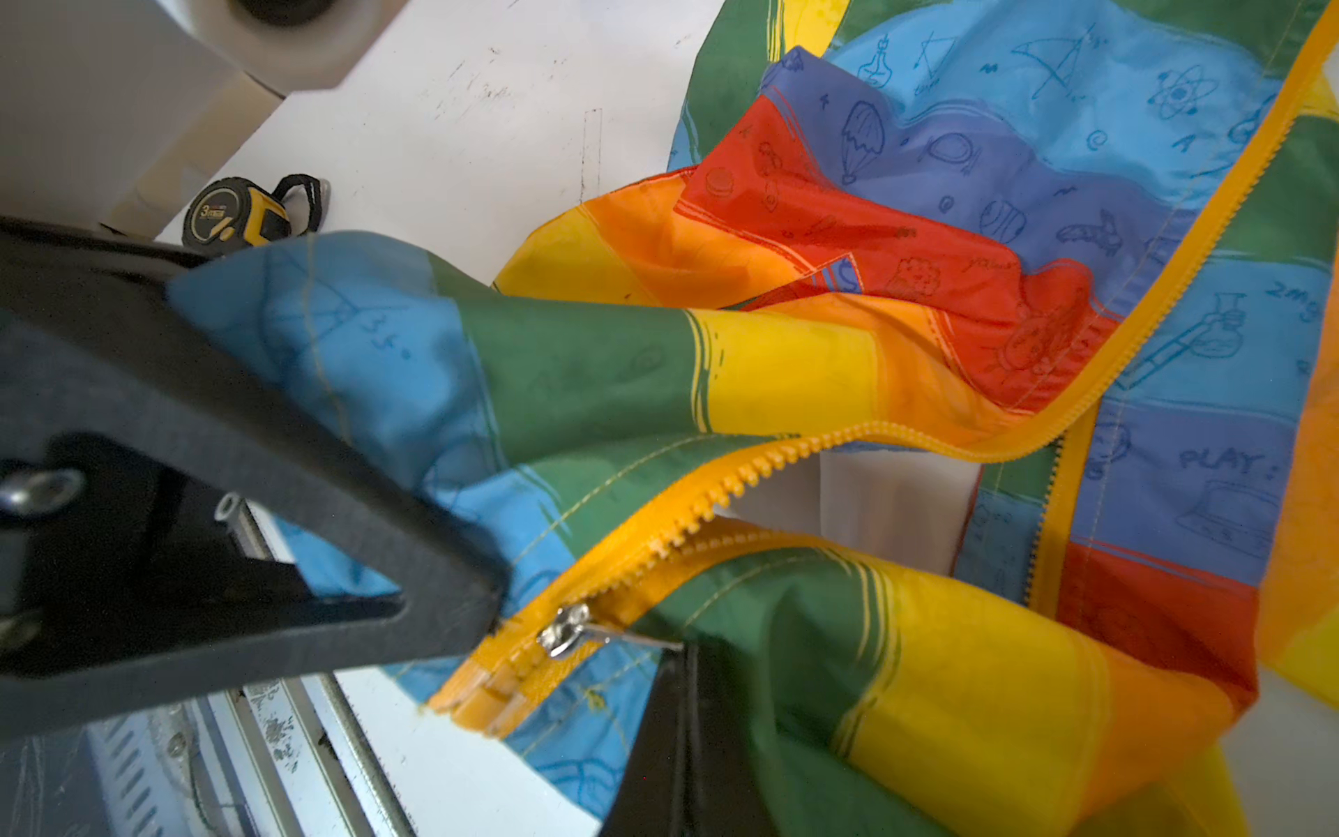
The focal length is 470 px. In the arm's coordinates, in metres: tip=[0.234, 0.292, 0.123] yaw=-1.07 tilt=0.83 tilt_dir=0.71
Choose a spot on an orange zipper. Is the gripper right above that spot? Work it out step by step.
Orange zipper: pixel (509, 675)
Where the gripper would land: (739, 627)
Gap right in the image ≈ -0.028 m
Gap up in the image ≈ 0.001 m
Image right, in the arm's axes = (cos(yaw), sin(yaw)) = (cos(-1.07), sin(-1.07)) = (0.480, -0.877)
Image up, in the arm's axes = (-sin(yaw), cos(yaw)) = (0.877, 0.480)
Move = gap right × image right + gap up × image up = -0.028 × (0.480, -0.877) + 0.001 × (0.877, 0.480) = (-0.013, 0.025) m
New position = tip + move = (0.234, 0.292) + (-0.013, 0.025) = (0.221, 0.317) m
Length of the move = √((-0.013)² + 0.025²) = 0.028 m
Lined up (within 0.02 m)? 0.028 ≥ 0.02, so no
